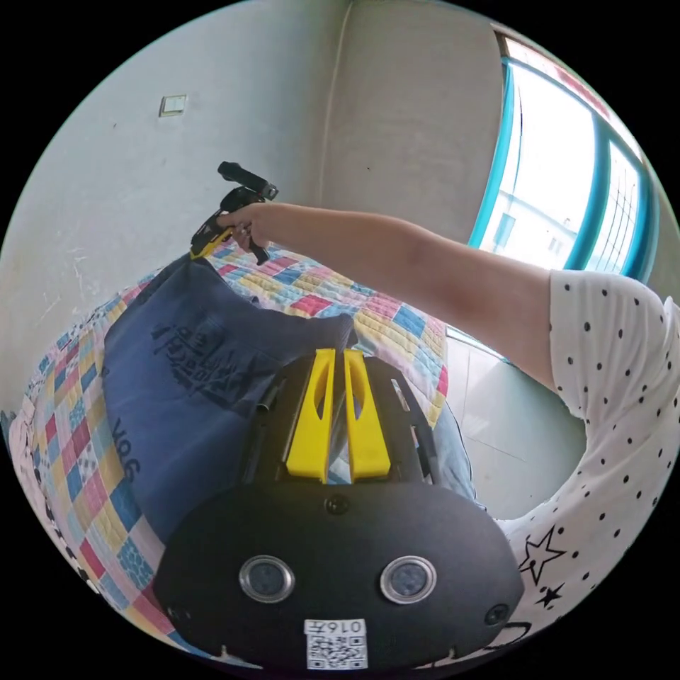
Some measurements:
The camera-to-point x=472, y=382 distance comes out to 1168 mm.
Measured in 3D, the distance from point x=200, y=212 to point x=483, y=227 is 1509 mm.
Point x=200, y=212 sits 610 mm from the camera.
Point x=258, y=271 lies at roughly 557 mm from the camera.
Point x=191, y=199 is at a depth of 539 mm.
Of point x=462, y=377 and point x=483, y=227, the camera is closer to point x=483, y=227.
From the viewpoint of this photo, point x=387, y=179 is 975 mm away.
